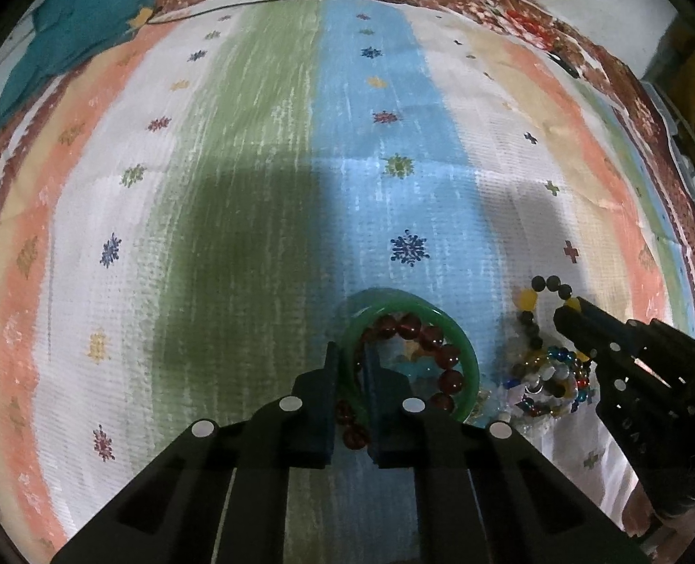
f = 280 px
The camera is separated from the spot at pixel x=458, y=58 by twenty-five centimetres.
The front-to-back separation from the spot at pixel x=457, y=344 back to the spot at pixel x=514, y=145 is seven centimetres.
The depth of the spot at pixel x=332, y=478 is twelve centimetres.
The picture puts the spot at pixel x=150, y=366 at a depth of twelve centimetres.
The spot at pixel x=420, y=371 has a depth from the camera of fourteen centimetres.
